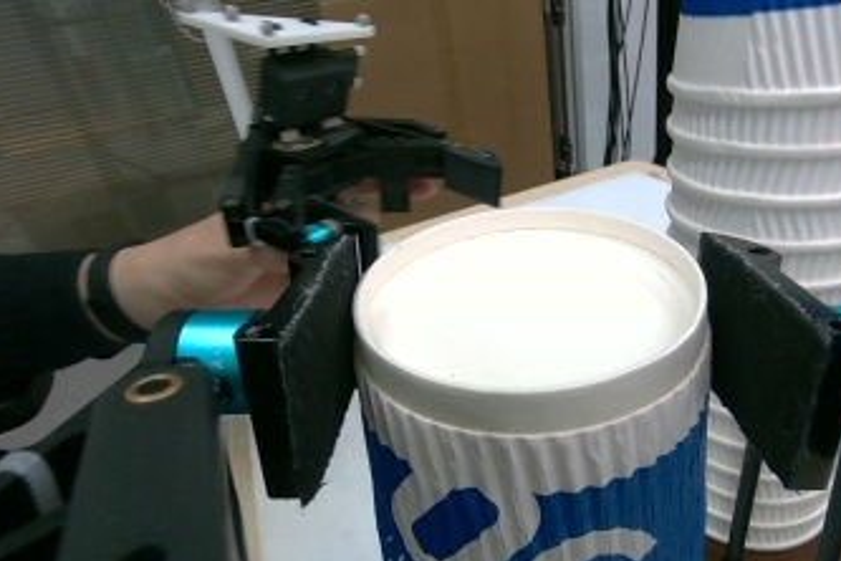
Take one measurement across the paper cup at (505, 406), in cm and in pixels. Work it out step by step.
Real size ≈ 5.2 cm
Edge pixels: (364, 406), (703, 406)
Apparent size = 703 - 364 = 339 px
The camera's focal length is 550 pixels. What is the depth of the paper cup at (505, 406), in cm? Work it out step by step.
Distance from the camera = focal length * real size / apparent size = 550 * 5.2 / 339 = 8.4 cm
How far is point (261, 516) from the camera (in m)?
0.310
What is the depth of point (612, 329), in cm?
8.4
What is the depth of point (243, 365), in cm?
7.1
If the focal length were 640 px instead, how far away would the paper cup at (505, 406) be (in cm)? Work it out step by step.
Distance from the camera = focal length * real size / apparent size = 640 * 5.2 / 339 = 9.8 cm
